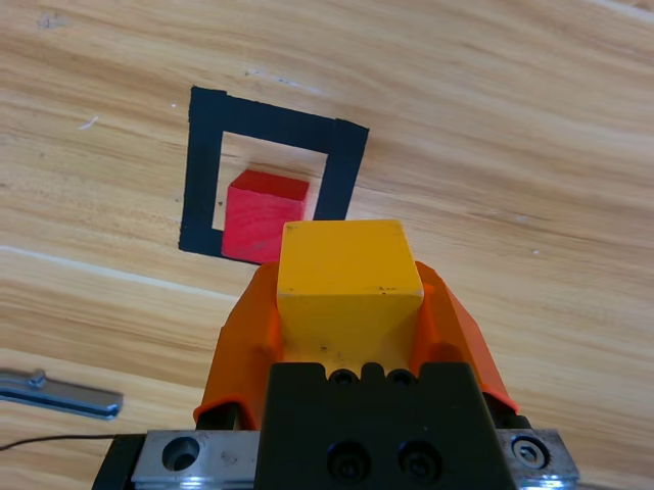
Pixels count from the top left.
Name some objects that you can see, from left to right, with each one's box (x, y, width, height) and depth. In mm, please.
metal bar: [0, 370, 123, 50]; 308 mm
black tape square: [179, 87, 190, 174]; 228 mm
red cube: [222, 169, 87, 94]; 203 mm

